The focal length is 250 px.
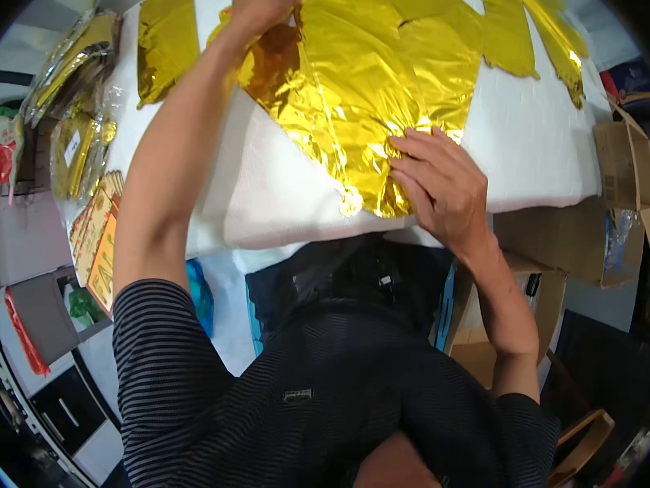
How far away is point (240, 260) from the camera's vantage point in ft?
1.631

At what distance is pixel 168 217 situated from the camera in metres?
0.181

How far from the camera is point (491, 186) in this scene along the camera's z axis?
0.261m

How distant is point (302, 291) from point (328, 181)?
0.238 m

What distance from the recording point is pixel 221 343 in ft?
3.251

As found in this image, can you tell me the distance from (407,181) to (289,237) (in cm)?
14.9

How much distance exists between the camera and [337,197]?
273 mm

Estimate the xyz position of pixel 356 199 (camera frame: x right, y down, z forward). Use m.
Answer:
(0.035, -0.049, 0.271)

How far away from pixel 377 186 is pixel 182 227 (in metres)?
0.203

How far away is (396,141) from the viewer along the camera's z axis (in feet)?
0.829

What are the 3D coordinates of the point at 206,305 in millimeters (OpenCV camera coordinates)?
(-486, 250, 928)

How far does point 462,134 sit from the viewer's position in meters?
0.247

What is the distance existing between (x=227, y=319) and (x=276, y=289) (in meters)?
0.642

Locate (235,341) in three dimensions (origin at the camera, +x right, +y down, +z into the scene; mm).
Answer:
(-390, 424, 989)

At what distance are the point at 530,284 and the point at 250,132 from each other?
1.023 meters

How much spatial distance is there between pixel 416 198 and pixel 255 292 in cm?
39.8

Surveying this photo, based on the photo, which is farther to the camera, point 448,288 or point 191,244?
point 448,288

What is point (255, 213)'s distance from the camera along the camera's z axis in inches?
11.09

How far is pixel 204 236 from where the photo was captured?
0.291m
